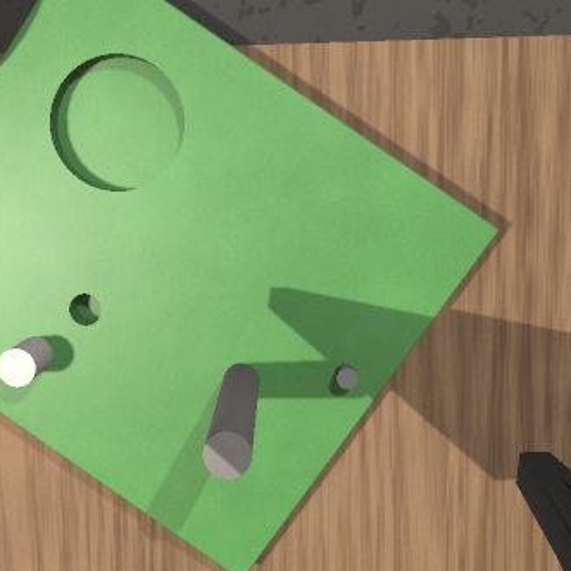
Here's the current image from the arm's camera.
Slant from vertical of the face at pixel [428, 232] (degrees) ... 90
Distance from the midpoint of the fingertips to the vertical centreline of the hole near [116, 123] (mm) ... 70
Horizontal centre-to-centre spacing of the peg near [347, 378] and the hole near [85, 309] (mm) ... 84
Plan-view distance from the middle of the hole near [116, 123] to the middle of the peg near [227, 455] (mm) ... 89
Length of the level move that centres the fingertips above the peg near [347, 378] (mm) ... 40
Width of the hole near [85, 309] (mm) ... 10
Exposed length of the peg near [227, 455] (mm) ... 66
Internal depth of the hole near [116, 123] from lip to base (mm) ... 9
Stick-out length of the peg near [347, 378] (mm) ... 7
